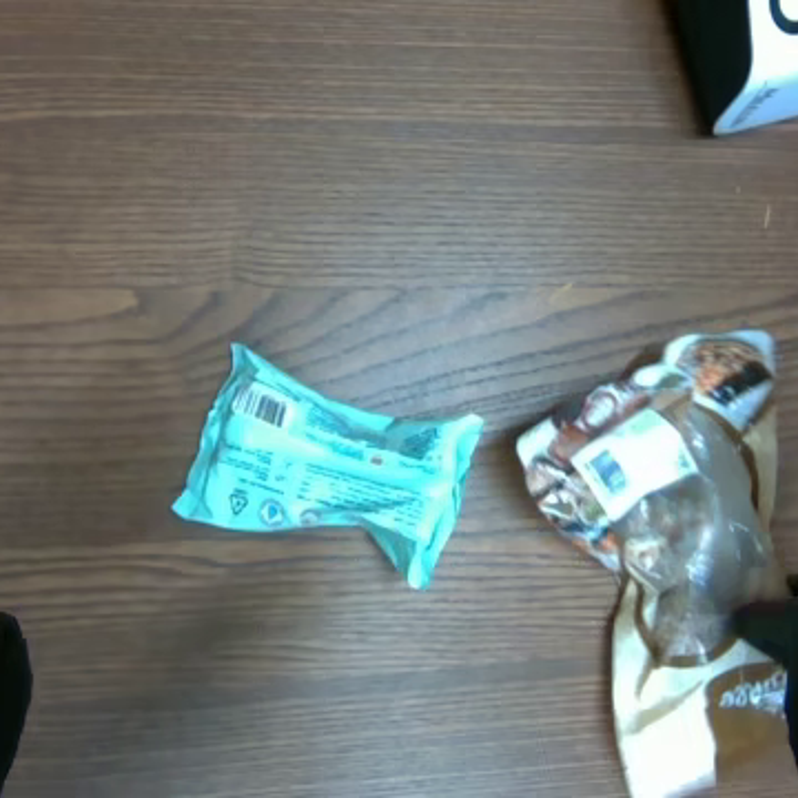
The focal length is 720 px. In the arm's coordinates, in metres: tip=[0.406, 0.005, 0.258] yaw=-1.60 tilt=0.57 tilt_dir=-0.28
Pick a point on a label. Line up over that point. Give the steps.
Label: at (632, 462)
Spot straight below the gripper: (311, 524)
Offset right in the picture ~ 0.149 m
Offset up in the picture ~ 0.031 m
Picture right, in the arm's axes = (cos(yaw), sin(yaw)) = (cos(-1.60), sin(-1.60)) = (-0.029, -1.000)
Picture up, in the arm's axes = (-sin(yaw), cos(yaw)) = (1.000, -0.029)
Move = offset right * picture right + offset up * picture up = 0.149 * (-0.029, -1.000) + 0.031 * (1.000, -0.029) = (0.027, -0.150) m
Target = tip + move = (0.406, 0.005) + (0.027, -0.150) = (0.433, -0.145) m
Length of the move = sqrt(0.027**2 + (-0.150)**2) = 0.152 m
Lined up before the move (within 0.02 m)? 0.152 >= 0.02, so no
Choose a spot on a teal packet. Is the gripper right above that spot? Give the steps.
Teal packet: at (309, 464)
Spot straight below the gripper: (311, 524)
Offset right in the picture ~ -0.002 m
Offset up in the picture ~ 0.028 m
Picture right, in the arm's axes = (cos(yaw), sin(yaw)) = (cos(-1.60), sin(-1.60)) = (-0.029, -1.000)
Picture up, in the arm's axes = (-sin(yaw), cos(yaw)) = (1.000, -0.029)
Move = offset right * picture right + offset up * picture up = -0.002 * (-0.029, -1.000) + 0.028 * (1.000, -0.029) = (0.028, 0.001) m
Target = tip + move = (0.406, 0.005) + (0.028, 0.001) = (0.434, 0.006) m
Length of the move = sqrt(0.028**2 + 0.001**2) = 0.028 m
Lined up (within 0.02 m)? 0.028 >= 0.02, so no
